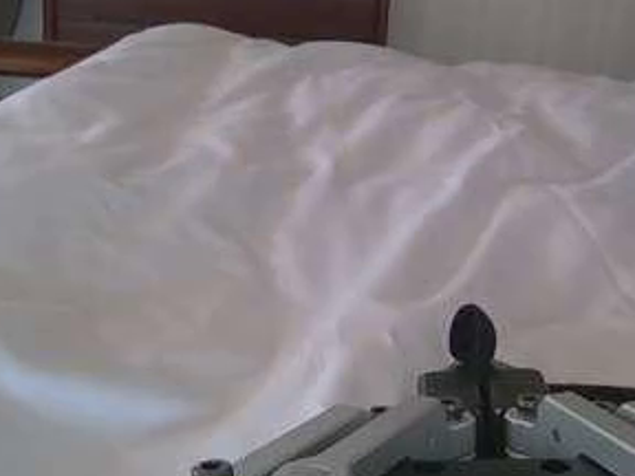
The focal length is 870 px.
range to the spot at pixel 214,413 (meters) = 0.36
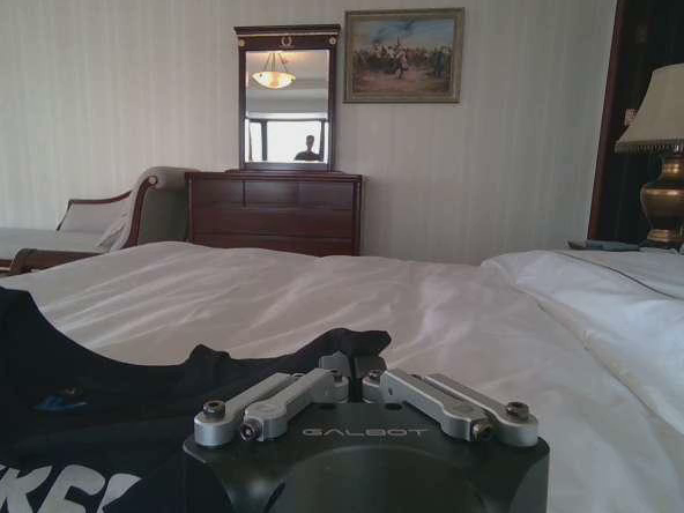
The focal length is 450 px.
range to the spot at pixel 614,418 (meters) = 0.47
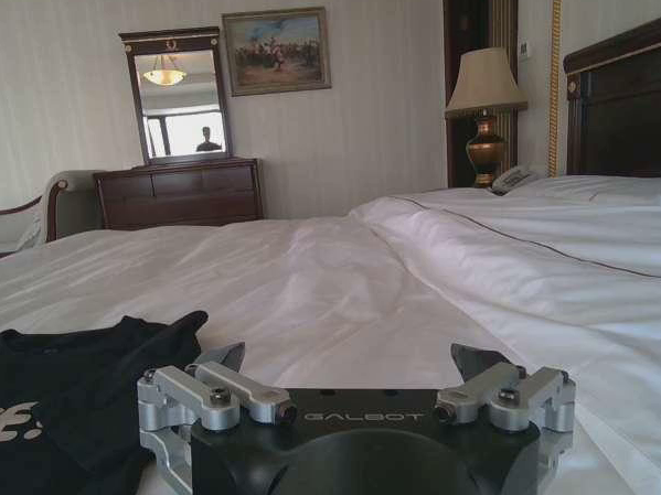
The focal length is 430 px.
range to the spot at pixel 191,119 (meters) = 3.45
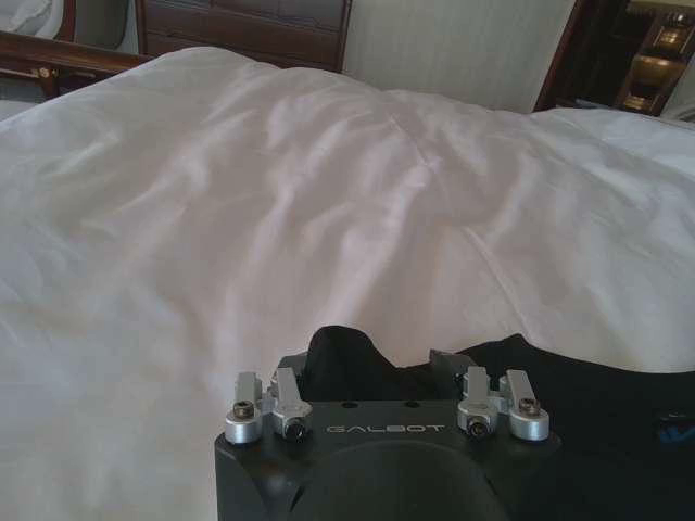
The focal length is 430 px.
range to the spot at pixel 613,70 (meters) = 2.98
